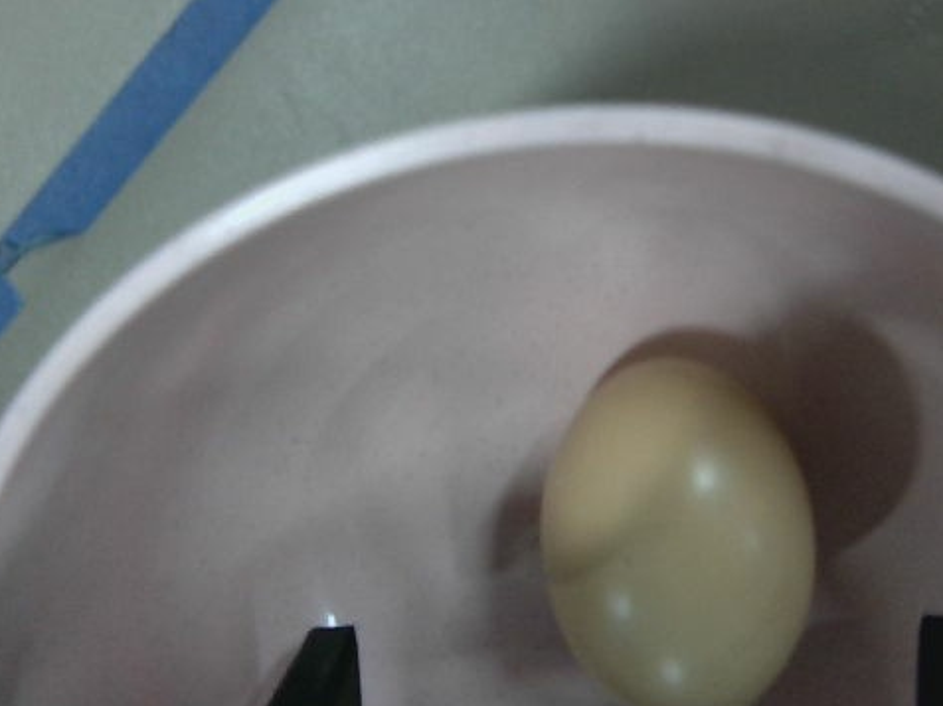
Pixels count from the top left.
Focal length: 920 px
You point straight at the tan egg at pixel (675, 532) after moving 0.4 cm to the right and 2.9 cm up.
